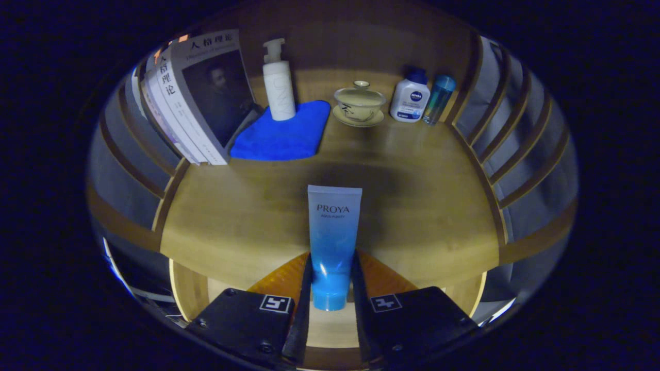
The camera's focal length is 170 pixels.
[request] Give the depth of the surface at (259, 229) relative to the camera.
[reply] 16.3 centimetres
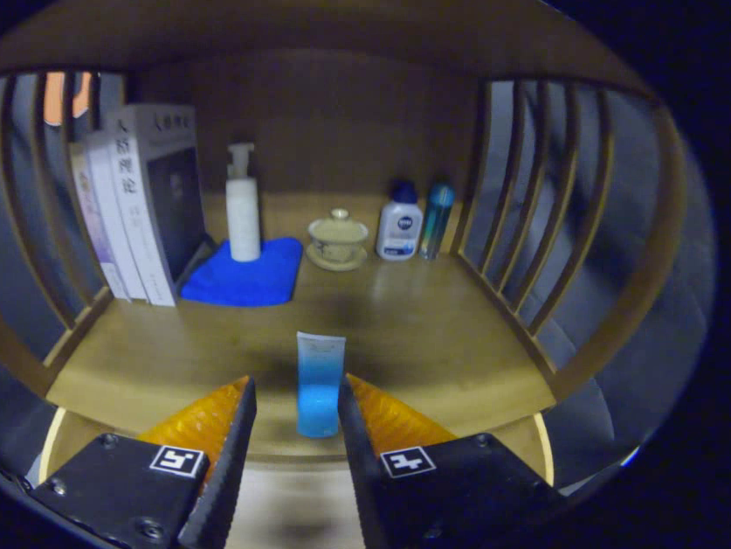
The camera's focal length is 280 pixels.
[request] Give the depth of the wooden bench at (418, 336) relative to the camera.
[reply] 29.7 centimetres
